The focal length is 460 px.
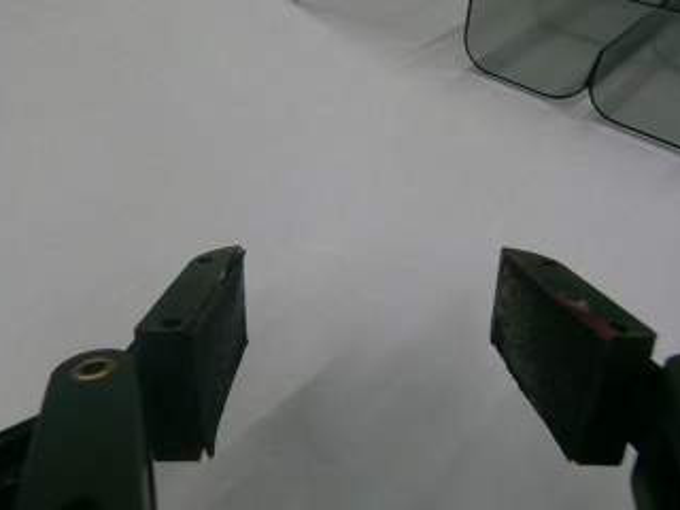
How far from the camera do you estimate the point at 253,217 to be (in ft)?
0.533

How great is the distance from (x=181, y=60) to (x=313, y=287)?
16.5cm

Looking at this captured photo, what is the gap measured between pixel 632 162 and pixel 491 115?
56 millimetres

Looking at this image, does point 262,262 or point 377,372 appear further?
point 262,262

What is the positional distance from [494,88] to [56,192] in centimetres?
19.0

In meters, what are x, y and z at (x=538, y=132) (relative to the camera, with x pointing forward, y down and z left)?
(0.189, -0.050, -0.081)

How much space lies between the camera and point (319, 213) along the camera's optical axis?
0.163 m

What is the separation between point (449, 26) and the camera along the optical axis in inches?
9.93

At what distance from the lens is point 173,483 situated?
0.107 metres

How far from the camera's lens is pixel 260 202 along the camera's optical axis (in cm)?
16.7

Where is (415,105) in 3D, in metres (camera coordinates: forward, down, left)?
(0.205, -0.066, -0.033)

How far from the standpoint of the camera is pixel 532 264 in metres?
0.090

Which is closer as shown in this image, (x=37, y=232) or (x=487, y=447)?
(x=487, y=447)

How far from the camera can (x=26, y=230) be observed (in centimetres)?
16.1

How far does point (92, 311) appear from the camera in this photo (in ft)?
0.454

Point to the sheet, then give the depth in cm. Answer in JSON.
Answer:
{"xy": [88, 160], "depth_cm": 18.6}

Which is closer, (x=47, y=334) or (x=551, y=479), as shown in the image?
(x=551, y=479)

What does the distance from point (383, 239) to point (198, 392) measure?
97 mm
